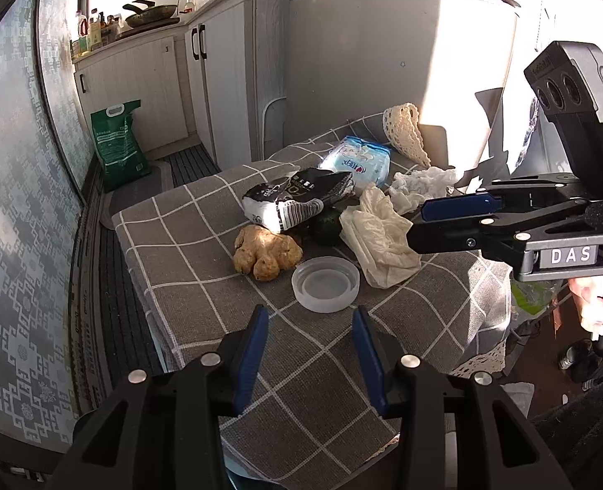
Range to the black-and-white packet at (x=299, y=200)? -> approx. 6.6 in
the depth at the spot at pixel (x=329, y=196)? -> approx. 6.9 in
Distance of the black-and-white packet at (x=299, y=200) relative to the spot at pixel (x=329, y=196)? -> approx. 0.9 in
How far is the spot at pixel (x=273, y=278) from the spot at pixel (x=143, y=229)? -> approx. 4.2 in
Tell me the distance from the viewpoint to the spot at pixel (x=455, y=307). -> approx. 5.4 in
